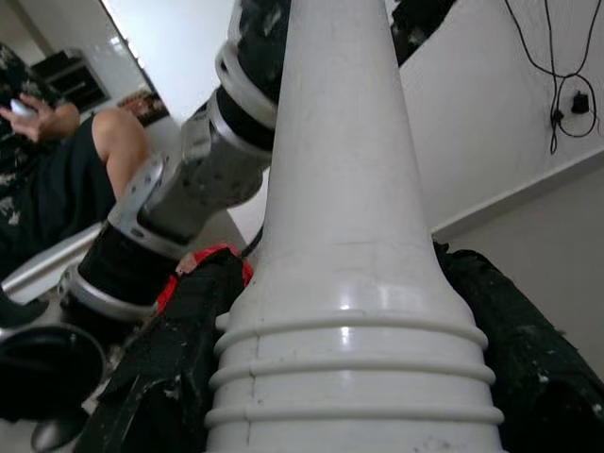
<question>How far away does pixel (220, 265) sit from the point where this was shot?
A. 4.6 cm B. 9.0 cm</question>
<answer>B.</answer>
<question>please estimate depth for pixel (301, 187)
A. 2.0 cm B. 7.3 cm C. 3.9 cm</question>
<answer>B.</answer>
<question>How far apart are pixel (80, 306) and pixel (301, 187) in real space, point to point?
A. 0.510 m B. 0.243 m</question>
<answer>B.</answer>
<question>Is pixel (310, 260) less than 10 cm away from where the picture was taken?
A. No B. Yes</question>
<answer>B.</answer>
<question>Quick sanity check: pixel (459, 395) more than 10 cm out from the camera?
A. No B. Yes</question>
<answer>A.</answer>
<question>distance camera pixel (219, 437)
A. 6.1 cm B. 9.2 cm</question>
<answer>A.</answer>
